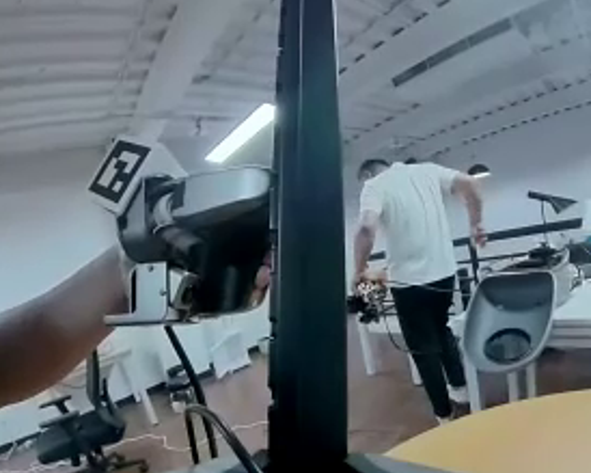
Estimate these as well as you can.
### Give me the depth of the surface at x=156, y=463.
1892 mm.

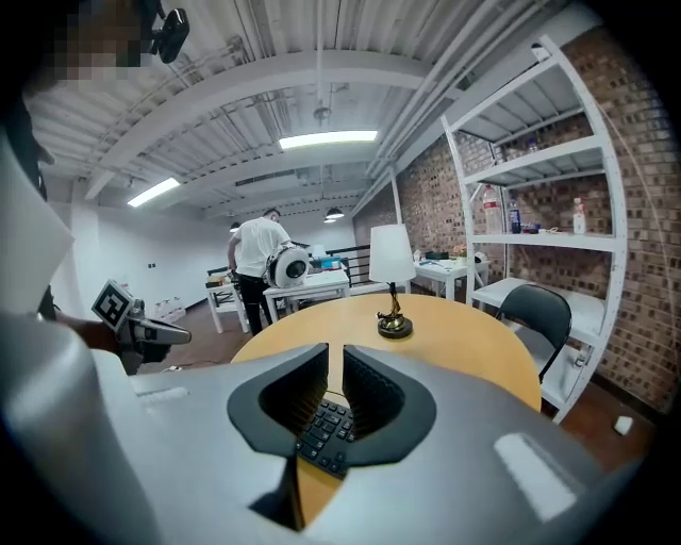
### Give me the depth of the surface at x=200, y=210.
4049 mm.

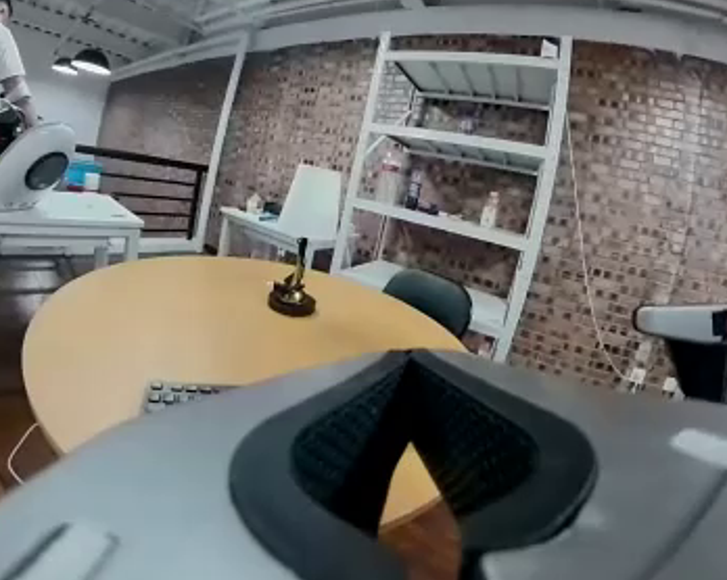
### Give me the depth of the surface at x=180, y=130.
3440 mm.

